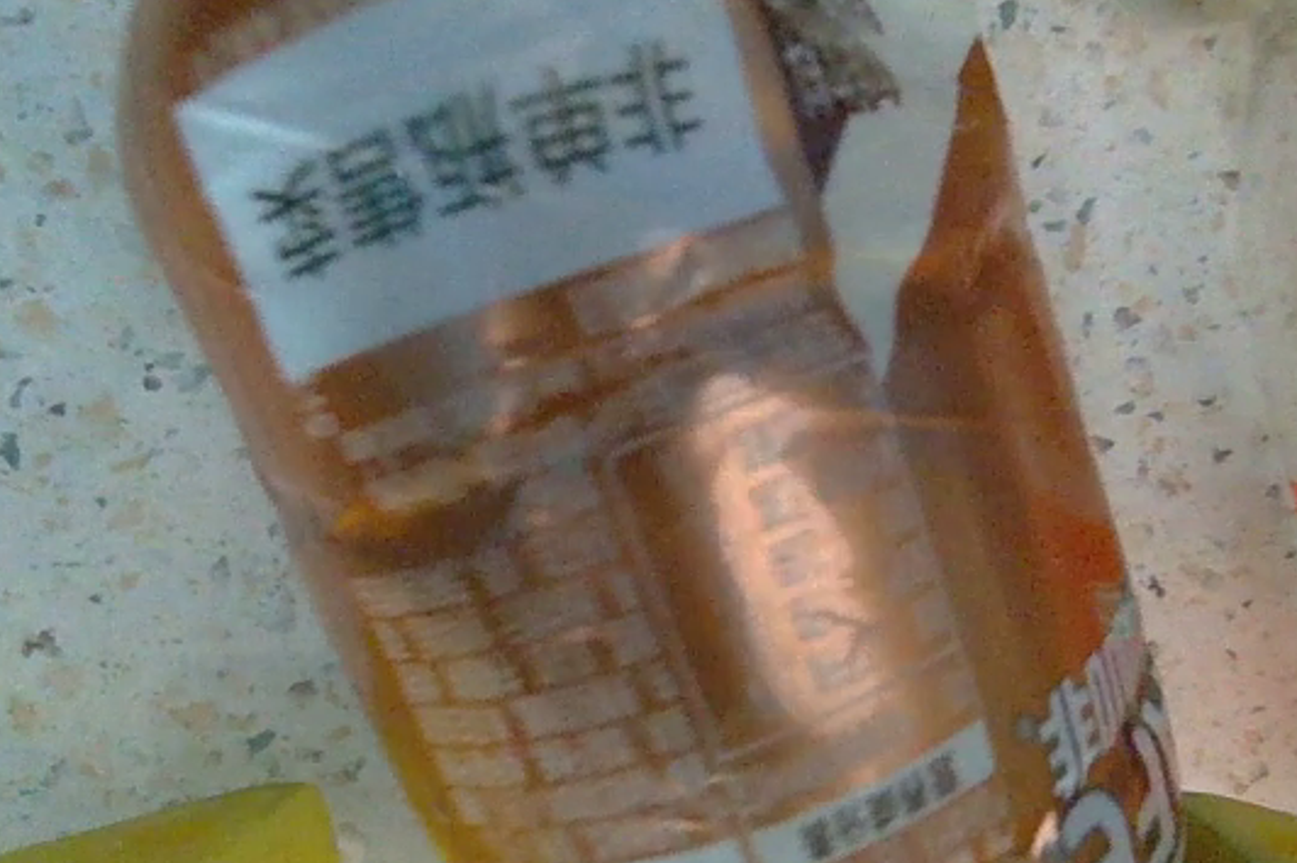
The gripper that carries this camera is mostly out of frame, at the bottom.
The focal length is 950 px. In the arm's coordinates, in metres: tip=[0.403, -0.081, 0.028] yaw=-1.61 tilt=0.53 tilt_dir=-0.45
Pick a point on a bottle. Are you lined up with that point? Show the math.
Bottle: at (710, 674)
Going straight down, the gripper lands at: (732, 837)
Error right in the picture ≈ -0.010 m
Error up in the picture ≈ 0.023 m
Picture right, in the arm's axes = (cos(yaw), sin(yaw)) = (cos(-1.61), sin(-1.61)) = (-0.039, -0.999)
Picture up, in the arm's axes = (-sin(yaw), cos(yaw)) = (0.999, -0.039)
Move = error right × picture right + error up × picture up = -0.010 × (-0.039, -0.999) + 0.023 × (0.999, -0.039) = (0.023, 0.009) m
Target = tip + move = (0.403, -0.081) + (0.023, 0.009) = (0.426, -0.072) m
Distance to move = √(0.023² + 0.009²) = 0.025 m
Lined up (within 0.02 m)? 0.025 ≥ 0.02, so no
